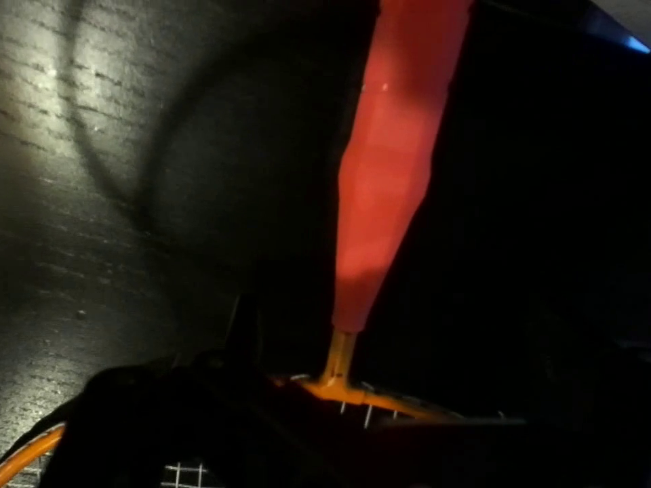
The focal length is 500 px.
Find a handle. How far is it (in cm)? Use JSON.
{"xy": [383, 175], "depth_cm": 14.7}
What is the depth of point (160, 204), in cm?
16.9
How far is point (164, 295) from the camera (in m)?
0.181
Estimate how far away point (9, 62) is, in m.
0.152
